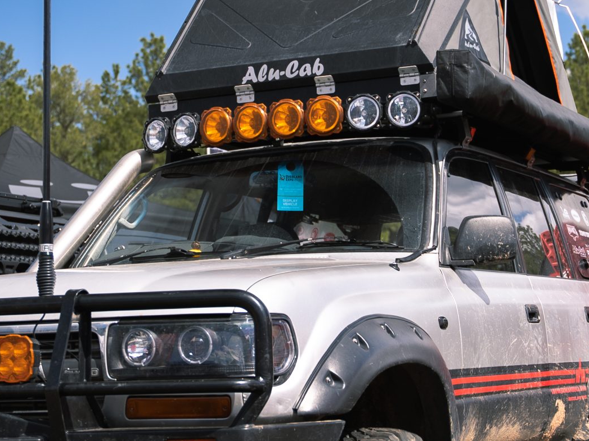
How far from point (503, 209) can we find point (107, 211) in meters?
1.89

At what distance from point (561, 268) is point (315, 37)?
74.8 inches

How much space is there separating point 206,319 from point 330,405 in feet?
1.68

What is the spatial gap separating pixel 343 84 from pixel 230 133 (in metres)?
0.56

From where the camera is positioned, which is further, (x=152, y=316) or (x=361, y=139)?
(x=361, y=139)

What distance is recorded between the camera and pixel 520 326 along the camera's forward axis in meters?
5.75

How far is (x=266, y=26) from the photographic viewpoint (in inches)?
243

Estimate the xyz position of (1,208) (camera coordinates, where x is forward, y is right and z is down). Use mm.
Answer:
(9167, -2124, -86)

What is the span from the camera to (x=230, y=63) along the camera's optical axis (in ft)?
19.8

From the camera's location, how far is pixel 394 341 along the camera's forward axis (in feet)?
14.6

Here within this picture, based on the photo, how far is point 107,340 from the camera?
4006 millimetres

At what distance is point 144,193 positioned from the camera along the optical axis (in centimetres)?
588

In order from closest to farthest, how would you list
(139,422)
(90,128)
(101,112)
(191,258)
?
(139,422) → (191,258) → (101,112) → (90,128)

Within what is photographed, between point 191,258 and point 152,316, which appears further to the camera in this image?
point 191,258

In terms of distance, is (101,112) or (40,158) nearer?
(40,158)

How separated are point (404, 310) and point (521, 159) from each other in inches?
90.1

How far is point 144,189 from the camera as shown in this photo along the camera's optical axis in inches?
233

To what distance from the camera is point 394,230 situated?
534 centimetres

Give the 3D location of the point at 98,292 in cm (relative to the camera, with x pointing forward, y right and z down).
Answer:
(405, -63, 23)

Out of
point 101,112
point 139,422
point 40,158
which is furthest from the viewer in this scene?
point 101,112

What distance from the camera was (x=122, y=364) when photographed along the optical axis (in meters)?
3.96

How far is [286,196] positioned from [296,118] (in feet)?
1.18

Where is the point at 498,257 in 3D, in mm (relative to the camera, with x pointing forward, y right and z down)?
(5273, 844, 154)
